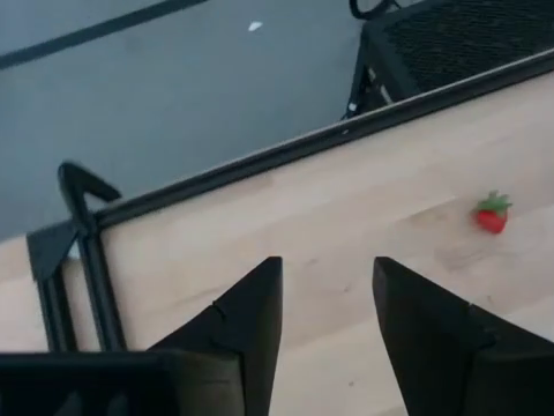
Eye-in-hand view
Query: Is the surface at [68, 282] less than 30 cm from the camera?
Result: Nope.
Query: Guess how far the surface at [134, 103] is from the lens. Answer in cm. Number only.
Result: 152.9
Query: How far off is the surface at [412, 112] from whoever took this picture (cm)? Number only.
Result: 46.2
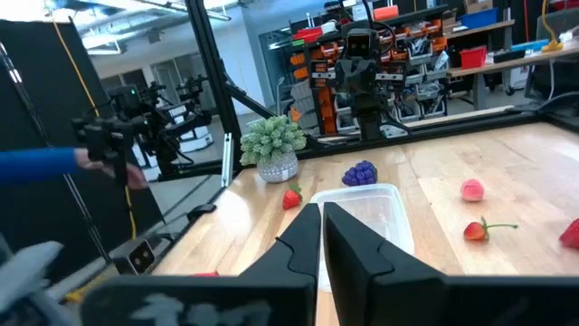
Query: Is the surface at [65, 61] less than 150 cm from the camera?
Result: Nope.
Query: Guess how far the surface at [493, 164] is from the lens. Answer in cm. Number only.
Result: 51.3
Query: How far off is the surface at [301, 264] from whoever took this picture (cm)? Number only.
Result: 6.2
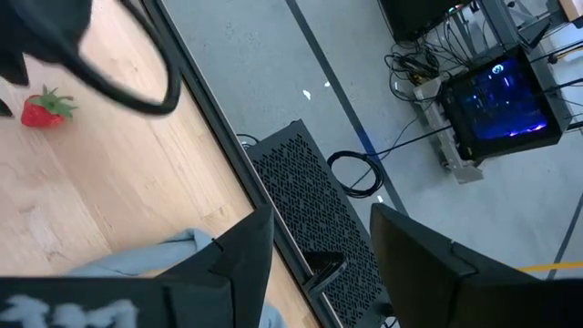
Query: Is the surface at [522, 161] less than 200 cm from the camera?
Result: Nope.
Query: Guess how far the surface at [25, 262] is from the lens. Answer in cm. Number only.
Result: 27.0
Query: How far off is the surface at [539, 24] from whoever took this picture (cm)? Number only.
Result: 180.0
